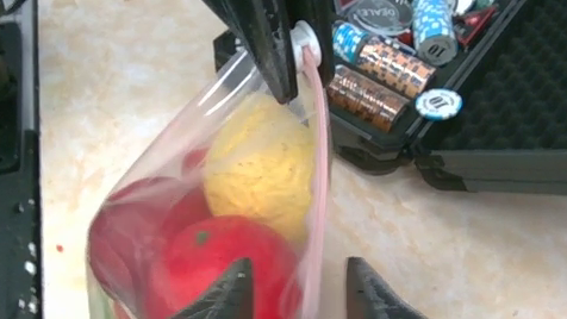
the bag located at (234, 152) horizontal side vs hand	Left.
